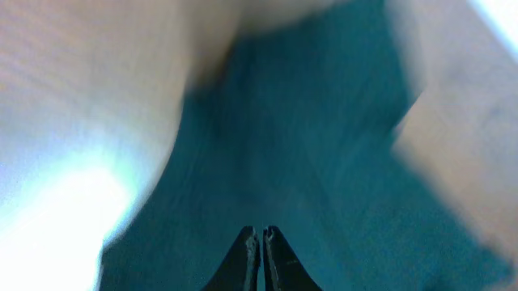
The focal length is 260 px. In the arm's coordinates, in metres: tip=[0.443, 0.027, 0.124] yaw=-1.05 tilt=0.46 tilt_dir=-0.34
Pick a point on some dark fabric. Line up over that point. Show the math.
Dark fabric: at (283, 162)
Where the gripper would land: (203, 160)
Gap right in the picture ≈ 0.074 m
Gap up in the picture ≈ -0.007 m
Picture right, in the arm's axes = (cos(yaw), sin(yaw)) = (cos(-1.05), sin(-1.05)) = (0.498, -0.867)
Picture up, in the arm's axes = (-sin(yaw), cos(yaw)) = (0.867, 0.498)
Move = gap right · picture right + gap up · picture up = 0.074 · (0.498, -0.867) + (-0.007) · (0.867, 0.498) = (0.031, -0.068) m
Target = tip + move = (0.443, 0.027) + (0.031, -0.068) = (0.474, -0.041) m
Length of the move = √(0.031² + (-0.068)²) = 0.075 m
Already lined up (within 0.02 m)? 0.075 ≥ 0.02, so no
